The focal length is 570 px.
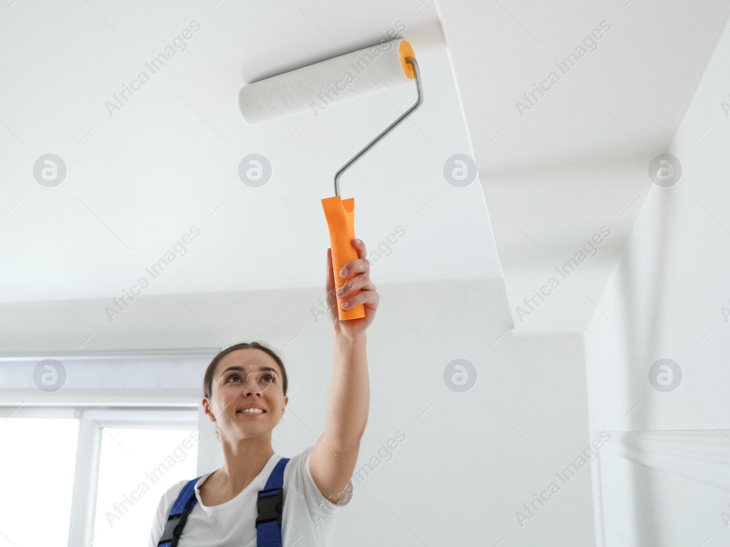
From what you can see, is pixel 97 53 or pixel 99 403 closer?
pixel 97 53

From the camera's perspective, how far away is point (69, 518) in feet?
8.56

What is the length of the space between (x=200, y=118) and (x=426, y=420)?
142cm

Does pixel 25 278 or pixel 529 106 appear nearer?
pixel 529 106

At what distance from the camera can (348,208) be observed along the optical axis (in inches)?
28.9

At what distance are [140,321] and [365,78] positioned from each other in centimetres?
195

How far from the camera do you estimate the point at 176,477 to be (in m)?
2.56

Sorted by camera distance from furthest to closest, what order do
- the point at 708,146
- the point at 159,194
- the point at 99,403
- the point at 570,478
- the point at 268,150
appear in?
the point at 99,403 > the point at 570,478 > the point at 159,194 > the point at 268,150 > the point at 708,146

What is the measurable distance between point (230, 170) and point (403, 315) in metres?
1.09

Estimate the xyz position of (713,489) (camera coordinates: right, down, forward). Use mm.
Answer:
(396, 245, 657)

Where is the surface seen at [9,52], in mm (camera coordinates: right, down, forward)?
(-662, -412, 1059)

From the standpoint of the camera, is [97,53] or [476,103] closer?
[476,103]

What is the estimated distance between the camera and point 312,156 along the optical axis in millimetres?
1356

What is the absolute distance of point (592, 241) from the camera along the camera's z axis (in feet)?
3.75

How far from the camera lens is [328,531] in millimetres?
1166

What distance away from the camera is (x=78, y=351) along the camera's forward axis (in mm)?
2539

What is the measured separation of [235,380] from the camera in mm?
1335

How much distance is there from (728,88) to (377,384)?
1.81 meters

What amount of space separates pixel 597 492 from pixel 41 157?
6.06ft

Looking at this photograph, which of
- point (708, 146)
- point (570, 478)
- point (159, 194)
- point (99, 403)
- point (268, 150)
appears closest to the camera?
point (708, 146)

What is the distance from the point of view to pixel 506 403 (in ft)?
6.98

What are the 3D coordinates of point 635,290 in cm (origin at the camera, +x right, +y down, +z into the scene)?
(50, 3, 106)

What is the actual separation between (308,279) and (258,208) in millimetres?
698
